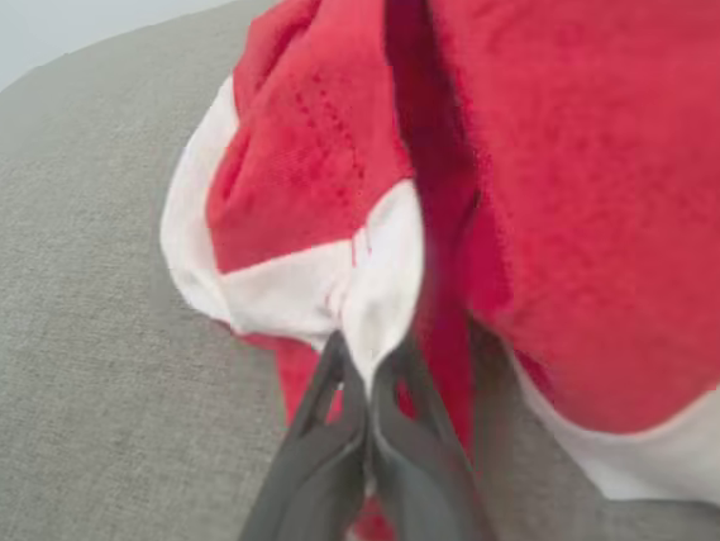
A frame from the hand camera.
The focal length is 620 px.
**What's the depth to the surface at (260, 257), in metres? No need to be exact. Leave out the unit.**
0.14

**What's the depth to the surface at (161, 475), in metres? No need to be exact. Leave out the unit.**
0.17

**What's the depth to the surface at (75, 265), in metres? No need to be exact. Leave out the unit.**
0.26

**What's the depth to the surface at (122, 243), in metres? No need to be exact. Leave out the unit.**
0.25

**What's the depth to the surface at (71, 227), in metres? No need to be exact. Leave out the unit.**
0.28

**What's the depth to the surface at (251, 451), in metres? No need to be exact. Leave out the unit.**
0.16

